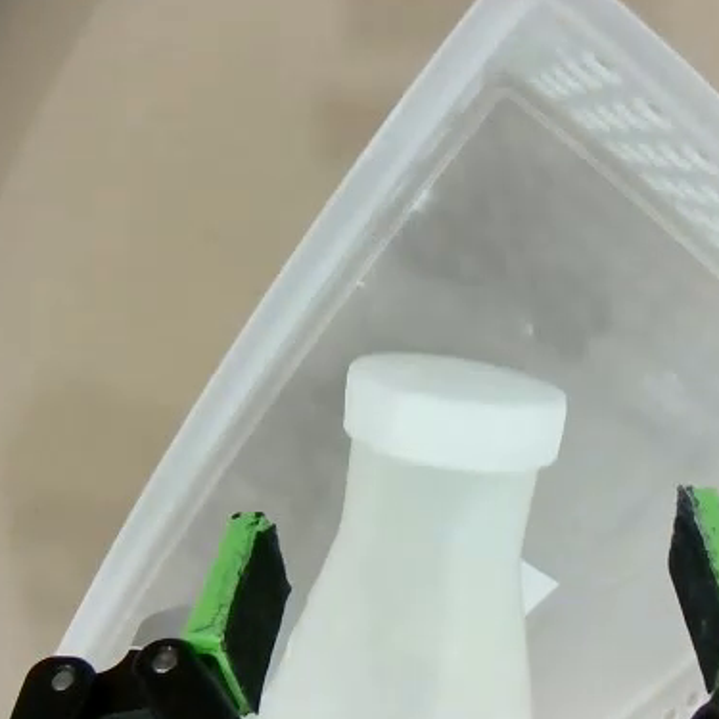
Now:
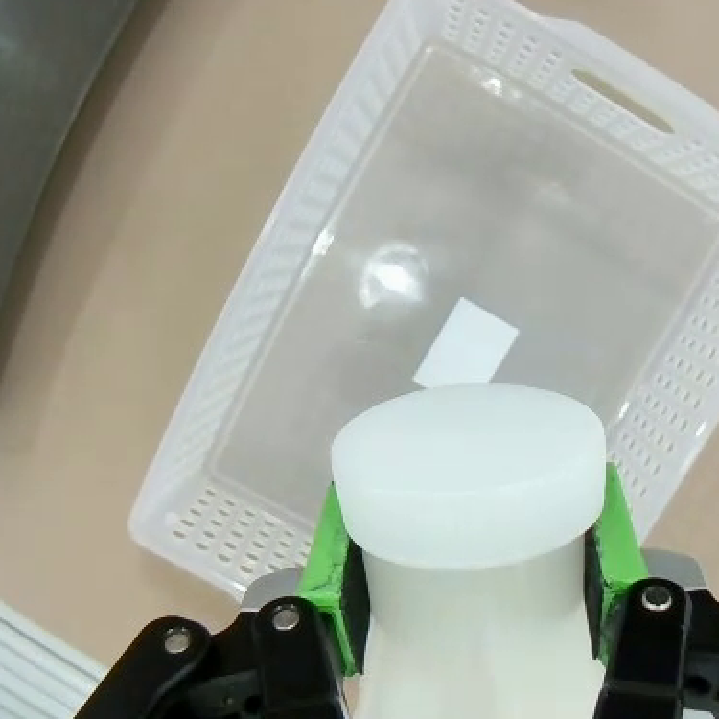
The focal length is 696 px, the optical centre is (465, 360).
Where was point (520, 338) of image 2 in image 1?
[556, 589]
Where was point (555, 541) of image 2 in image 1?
moved
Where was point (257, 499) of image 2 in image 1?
hidden
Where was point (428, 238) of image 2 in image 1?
hidden
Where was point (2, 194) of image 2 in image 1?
out of view
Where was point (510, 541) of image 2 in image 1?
moved
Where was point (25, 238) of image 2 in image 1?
out of view
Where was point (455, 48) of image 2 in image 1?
[547, 104]
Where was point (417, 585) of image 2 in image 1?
moved
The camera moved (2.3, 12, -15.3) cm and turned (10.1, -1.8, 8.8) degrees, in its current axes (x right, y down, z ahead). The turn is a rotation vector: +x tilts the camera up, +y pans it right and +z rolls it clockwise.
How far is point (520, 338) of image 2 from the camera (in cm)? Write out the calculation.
Same point in image 1: (556, 589)
Lens distortion: too large to triangulate
Depth by eye: about 35.8 cm
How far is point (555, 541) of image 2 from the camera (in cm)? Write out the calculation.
Same point in image 1: it moved, so can't triangulate
Depth by eye: about 11.6 cm
